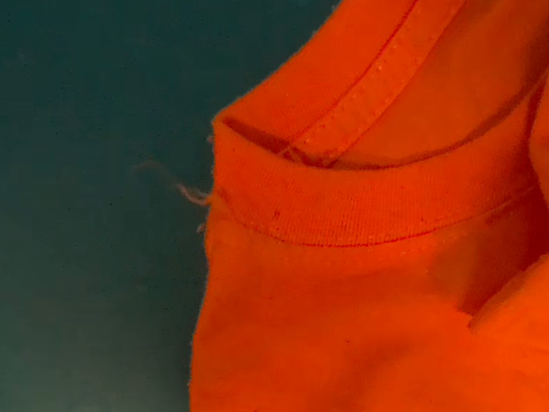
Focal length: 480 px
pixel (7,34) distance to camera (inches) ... 6.2
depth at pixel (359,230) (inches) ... 5.4
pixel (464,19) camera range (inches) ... 5.6
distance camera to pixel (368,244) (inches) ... 5.4
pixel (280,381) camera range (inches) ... 5.4
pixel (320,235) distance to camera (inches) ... 5.4
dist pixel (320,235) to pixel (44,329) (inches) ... 3.6
